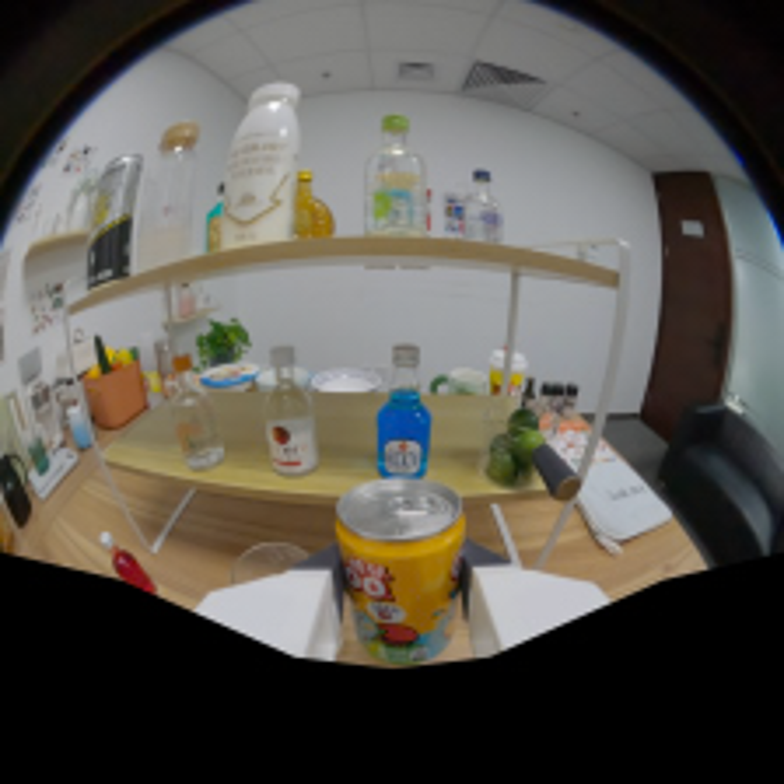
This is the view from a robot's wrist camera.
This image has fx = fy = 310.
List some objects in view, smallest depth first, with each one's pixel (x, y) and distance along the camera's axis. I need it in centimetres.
white bottle: [260, 173], 14.0 cm
clear glass bottle: [397, 176], 14.4 cm
clear glass bottle: [288, 407], 20.6 cm
blue liquid bottle: [404, 421], 20.7 cm
clear glass bottle: [197, 432], 20.8 cm
glass jar with limes: [509, 453], 21.2 cm
clear glass bottle: [484, 222], 24.5 cm
clear glass bottle: [313, 218], 25.2 cm
green potted plant: [225, 341], 128.7 cm

